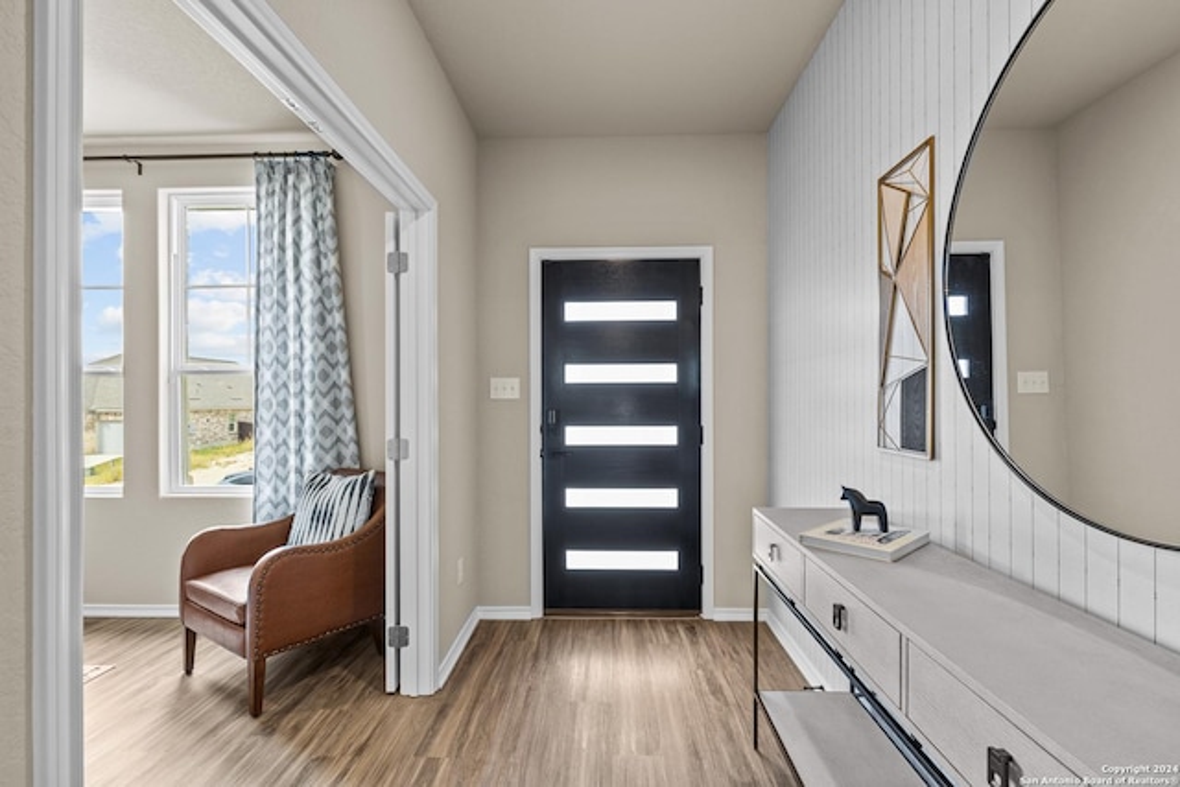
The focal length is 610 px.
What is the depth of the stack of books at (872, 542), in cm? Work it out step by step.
Opposite edges: (807, 530), (919, 548)
Actual size ≈ 30.4 cm
Size in pixels = √((919 − 807)² + (548 − 530)²) = 113 px
Distance = focal length × actual size ÷ size in pixels = 610 × 30.4 ÷ 113 = 164.1 cm
